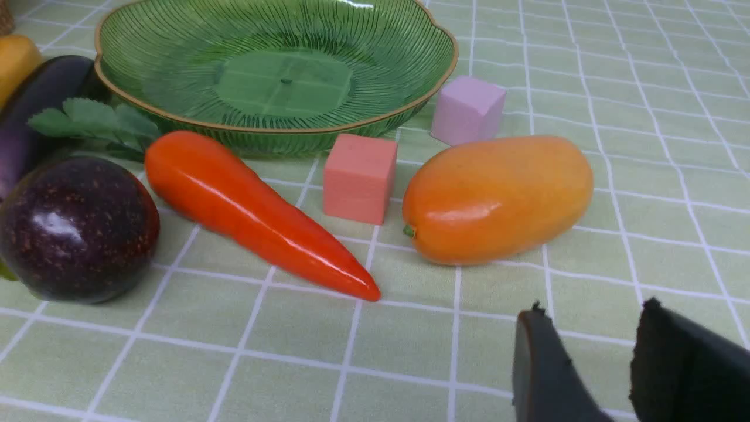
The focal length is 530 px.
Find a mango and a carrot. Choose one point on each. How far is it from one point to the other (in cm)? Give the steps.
Mango: pixel (498, 198), depth ~ 25.1 cm
Carrot: pixel (251, 211), depth ~ 26.2 cm
Gap in the image plane ~ 11.9 cm
Depth gap = 26.2 - 25.1 = 1.1 cm
Total distance = sqrt(gap in the image plane**2 + depth gap**2) = sqrt(11.9**2 + 1.1**2) = 12.0 cm
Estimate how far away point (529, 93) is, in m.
0.425
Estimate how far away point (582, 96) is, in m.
0.429
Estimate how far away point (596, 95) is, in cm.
43.3
